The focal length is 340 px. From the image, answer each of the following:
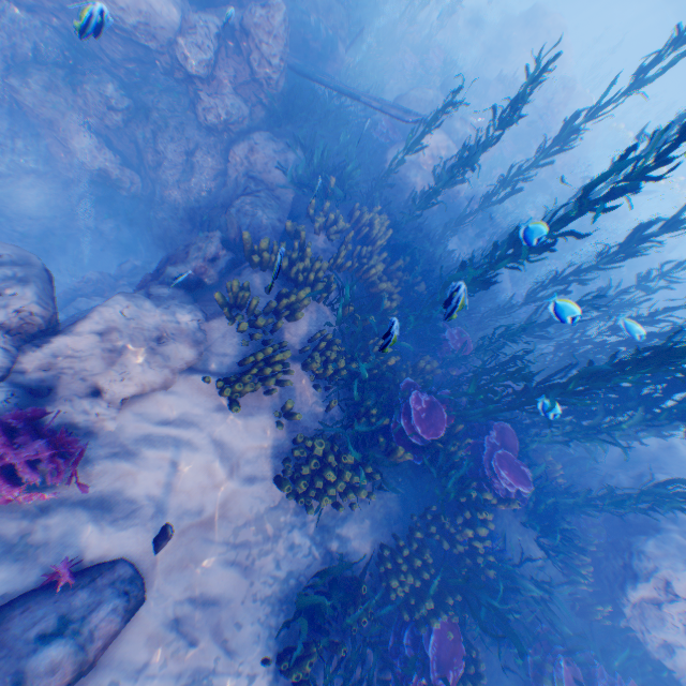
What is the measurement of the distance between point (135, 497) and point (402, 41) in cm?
2418

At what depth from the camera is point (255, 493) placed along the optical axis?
610 cm

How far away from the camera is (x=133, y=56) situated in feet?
33.0

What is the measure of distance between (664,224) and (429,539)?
8398mm

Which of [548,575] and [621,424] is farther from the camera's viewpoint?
[548,575]

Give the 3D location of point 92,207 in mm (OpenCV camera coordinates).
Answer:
(-9799, -5309, 13430)

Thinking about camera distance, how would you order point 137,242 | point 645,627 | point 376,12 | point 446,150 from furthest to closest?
point 376,12 > point 137,242 > point 446,150 > point 645,627

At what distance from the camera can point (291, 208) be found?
9648 millimetres

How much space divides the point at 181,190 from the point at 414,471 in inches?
417

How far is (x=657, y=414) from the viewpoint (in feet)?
20.9

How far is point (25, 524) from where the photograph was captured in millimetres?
4445

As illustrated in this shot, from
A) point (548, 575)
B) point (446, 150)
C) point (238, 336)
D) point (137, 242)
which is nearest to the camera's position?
point (238, 336)

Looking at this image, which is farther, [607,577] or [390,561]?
[607,577]

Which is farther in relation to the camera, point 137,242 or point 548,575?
point 137,242

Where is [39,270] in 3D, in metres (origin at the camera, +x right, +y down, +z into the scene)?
(-5.05, -1.20, 5.70)

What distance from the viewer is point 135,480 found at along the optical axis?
202 inches

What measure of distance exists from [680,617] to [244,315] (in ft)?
39.4

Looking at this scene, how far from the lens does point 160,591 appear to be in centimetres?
488

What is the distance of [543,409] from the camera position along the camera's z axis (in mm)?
6117

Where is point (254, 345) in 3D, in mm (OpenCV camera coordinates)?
(-1715, 52, 6652)

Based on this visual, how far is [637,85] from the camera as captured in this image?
7.80 metres

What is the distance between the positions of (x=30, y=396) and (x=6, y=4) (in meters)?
11.5

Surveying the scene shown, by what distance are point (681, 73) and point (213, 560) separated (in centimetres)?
10528
